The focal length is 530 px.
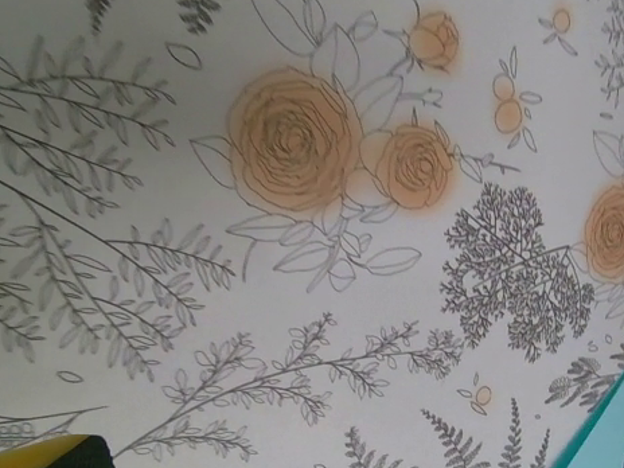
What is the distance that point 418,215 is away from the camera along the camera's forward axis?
0.17 meters

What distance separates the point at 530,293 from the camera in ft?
0.64

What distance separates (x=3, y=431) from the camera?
0.13 m

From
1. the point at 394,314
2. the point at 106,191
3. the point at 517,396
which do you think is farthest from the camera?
the point at 517,396

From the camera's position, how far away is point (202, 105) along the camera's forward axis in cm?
13.9

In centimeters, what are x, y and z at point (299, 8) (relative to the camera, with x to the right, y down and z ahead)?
(-0.3, -6.1, 14.7)

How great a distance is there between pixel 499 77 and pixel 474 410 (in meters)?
0.12

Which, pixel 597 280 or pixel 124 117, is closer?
pixel 124 117

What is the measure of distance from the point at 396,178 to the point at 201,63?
0.215ft

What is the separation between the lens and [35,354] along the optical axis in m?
0.13

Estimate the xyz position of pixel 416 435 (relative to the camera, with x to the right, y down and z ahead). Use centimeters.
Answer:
(3.7, 7.1, 17.8)

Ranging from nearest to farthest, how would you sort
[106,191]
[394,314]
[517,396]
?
[106,191] → [394,314] → [517,396]

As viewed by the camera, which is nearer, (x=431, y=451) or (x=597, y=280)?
(x=431, y=451)

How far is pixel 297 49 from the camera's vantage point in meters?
0.15

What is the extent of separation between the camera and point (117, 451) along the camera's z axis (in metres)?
0.14

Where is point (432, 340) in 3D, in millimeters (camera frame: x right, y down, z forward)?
(42, 37, 176)

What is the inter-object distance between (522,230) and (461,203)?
3.1 centimetres

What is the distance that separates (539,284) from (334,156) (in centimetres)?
10.0

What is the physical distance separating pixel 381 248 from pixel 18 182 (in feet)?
0.32

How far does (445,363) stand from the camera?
18.0 centimetres

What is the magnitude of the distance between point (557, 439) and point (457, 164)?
128 mm

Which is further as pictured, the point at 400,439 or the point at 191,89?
the point at 400,439

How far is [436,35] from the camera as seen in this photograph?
16.5 cm
